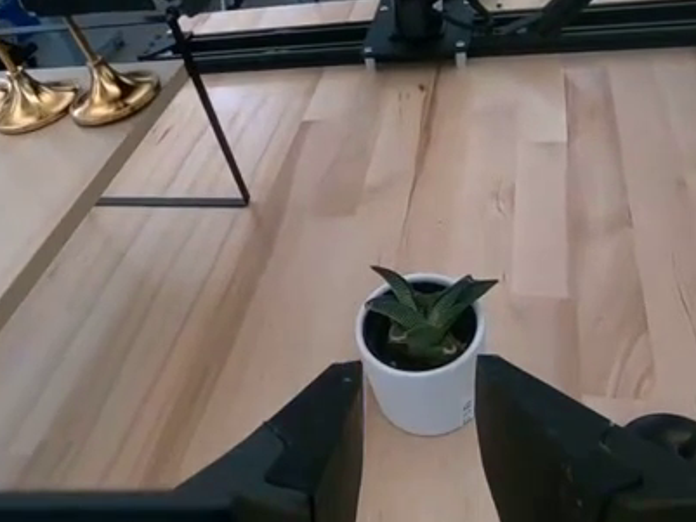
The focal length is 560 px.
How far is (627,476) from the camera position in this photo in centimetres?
5.9

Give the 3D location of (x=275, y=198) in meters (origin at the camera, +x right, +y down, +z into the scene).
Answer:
(-0.069, -0.059, 0.543)

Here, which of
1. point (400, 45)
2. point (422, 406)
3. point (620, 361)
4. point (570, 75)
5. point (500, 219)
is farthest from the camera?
point (400, 45)

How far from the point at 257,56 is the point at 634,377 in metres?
0.581

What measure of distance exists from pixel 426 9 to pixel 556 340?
433mm

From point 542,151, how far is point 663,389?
256mm

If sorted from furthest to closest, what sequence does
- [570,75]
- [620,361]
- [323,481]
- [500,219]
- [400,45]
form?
1. [400,45]
2. [570,75]
3. [500,219]
4. [620,361]
5. [323,481]

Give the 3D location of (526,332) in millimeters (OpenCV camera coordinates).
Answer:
(126, 50, 390)

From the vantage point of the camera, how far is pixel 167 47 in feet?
2.560

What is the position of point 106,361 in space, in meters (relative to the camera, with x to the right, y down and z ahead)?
(-0.188, 0.079, 0.443)

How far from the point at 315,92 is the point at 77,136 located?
0.328 meters

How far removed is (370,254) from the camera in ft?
1.544

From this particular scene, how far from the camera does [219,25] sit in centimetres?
83.4

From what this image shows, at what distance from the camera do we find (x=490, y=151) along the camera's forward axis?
20.96 inches

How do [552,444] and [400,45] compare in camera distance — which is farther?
[400,45]

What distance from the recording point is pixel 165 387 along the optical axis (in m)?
0.415

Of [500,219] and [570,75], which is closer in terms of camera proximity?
[500,219]

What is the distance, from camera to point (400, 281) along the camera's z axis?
32.1 cm

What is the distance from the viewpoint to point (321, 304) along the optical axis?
1.452 ft

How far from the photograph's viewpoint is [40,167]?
0.374 metres

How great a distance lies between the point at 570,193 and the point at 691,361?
17.9cm

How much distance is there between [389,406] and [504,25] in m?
0.509

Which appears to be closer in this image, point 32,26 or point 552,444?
point 552,444
